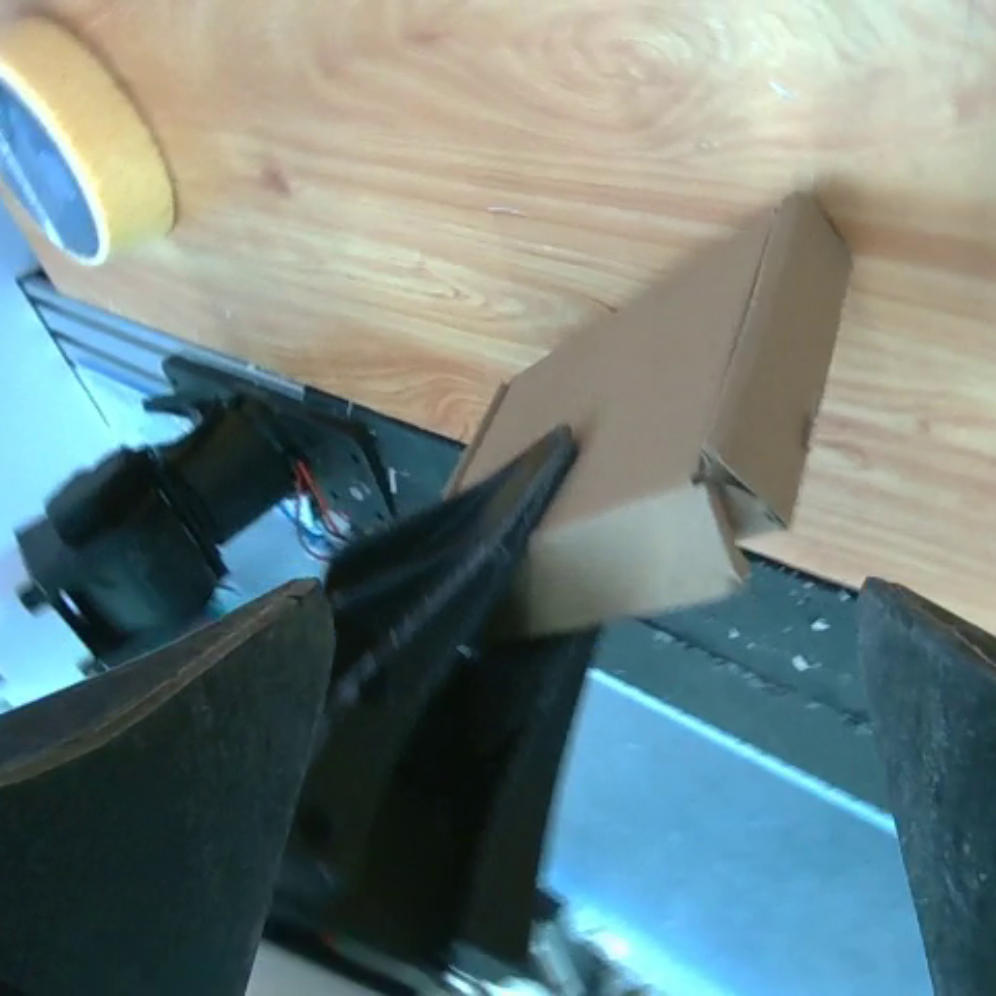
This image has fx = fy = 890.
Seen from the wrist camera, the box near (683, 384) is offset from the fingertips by 2.6 cm right.
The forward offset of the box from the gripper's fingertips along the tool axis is 6.8 cm.
